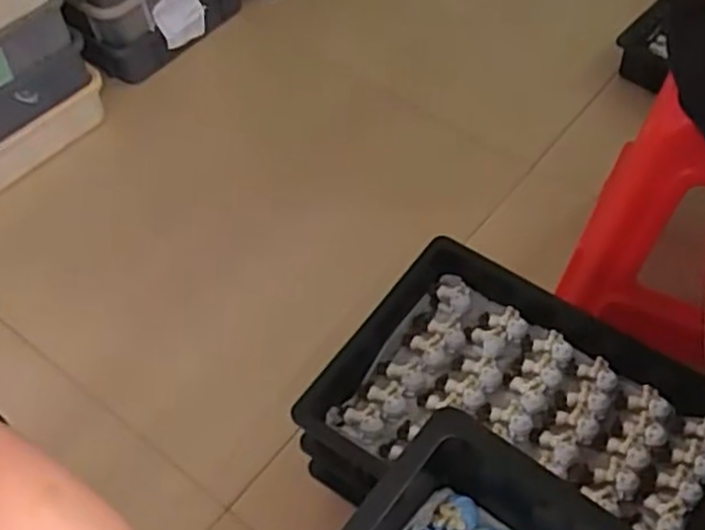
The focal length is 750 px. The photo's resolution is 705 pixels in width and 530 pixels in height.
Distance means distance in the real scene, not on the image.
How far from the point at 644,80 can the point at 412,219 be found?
0.533 meters

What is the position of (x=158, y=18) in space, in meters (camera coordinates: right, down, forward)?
(-0.373, -0.480, 1.495)

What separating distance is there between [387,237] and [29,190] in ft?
2.217

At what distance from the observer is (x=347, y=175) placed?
5.234 feet

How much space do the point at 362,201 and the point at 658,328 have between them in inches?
29.23

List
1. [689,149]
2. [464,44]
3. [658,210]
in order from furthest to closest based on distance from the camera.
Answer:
[464,44] → [658,210] → [689,149]

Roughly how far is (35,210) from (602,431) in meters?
1.090

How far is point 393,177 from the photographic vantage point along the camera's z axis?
61.83 inches

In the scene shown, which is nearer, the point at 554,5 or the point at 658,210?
the point at 658,210

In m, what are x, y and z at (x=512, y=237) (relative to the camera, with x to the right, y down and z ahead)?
(0.307, -0.053, 1.400)

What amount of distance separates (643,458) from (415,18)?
1.152 metres

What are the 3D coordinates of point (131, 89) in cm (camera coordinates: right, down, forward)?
(-43.5, -35.0, 153.7)

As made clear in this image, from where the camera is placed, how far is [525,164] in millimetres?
1398

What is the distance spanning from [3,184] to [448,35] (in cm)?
93.0

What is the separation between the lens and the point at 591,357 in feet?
2.924

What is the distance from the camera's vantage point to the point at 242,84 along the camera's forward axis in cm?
163.1

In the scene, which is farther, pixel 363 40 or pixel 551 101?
pixel 363 40

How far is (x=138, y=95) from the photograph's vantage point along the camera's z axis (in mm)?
1555

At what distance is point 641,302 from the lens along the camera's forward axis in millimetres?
987

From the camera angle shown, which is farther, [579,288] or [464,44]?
[464,44]

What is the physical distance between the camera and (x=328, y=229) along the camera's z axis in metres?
1.607

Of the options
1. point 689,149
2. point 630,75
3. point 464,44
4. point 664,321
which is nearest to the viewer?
point 689,149

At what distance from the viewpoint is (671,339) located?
993 mm
